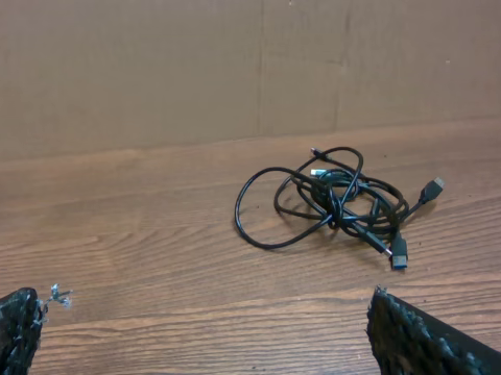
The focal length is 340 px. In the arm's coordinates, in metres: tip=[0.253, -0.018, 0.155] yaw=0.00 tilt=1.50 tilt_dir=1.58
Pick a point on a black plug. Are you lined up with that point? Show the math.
Black plug: at (400, 253)
Spot straight below the gripper: below the image
Gap right in the image ≈ 0.182 m
Gap up in the image ≈ 0.190 m
Image right, in the arm's axes = (cos(yaw), sin(yaw)) = (cos(0.00), sin(0.00)) = (1.000, 0.000)
Image up, in the arm's axes = (-sin(yaw), cos(yaw)) = (0.000, 1.000)
Move = gap right × image right + gap up × image up = 0.182 × (1.000, 0.000) + 0.190 × (0.000, 1.000) = (0.182, 0.190) m
Goal = tip + move = (0.253, -0.018) + (0.182, 0.190) = (0.435, 0.172) m
Length of the move = √(0.182² + 0.190²) = 0.263 m
Lined up (within 0.02 m)? 0.263 ≥ 0.02, so no
